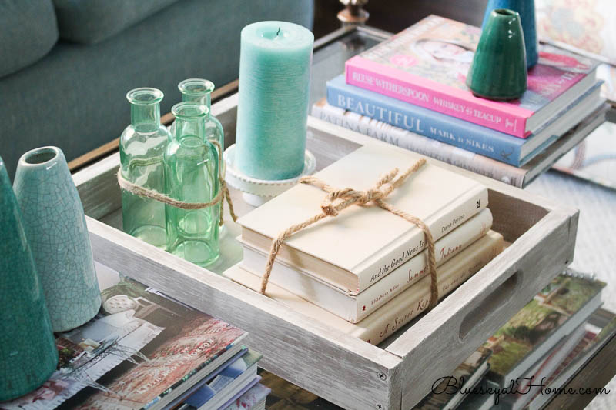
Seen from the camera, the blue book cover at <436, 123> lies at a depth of 1.38 metres.
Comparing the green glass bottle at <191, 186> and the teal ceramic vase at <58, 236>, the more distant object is the green glass bottle.
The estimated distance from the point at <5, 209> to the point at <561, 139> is 0.74 metres.
